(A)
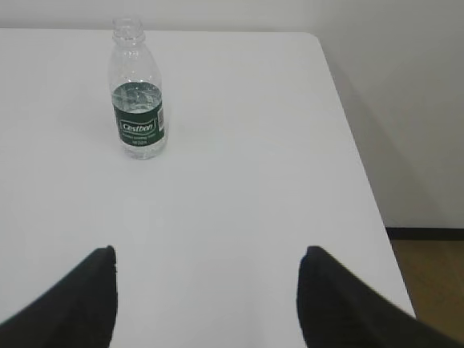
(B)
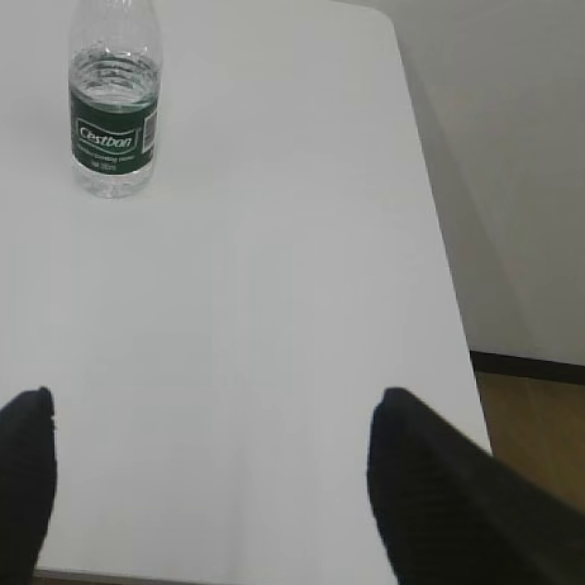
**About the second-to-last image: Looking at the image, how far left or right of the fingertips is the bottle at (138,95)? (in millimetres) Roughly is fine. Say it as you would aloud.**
left by sixty-eight millimetres

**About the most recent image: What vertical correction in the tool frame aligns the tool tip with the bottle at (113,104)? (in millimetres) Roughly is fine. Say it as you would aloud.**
up by twelve millimetres

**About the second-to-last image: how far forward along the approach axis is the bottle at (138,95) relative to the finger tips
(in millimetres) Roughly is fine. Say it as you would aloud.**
three hundred thirty-three millimetres

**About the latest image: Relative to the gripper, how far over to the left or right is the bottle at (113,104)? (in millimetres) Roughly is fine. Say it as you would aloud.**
left by fifty-six millimetres

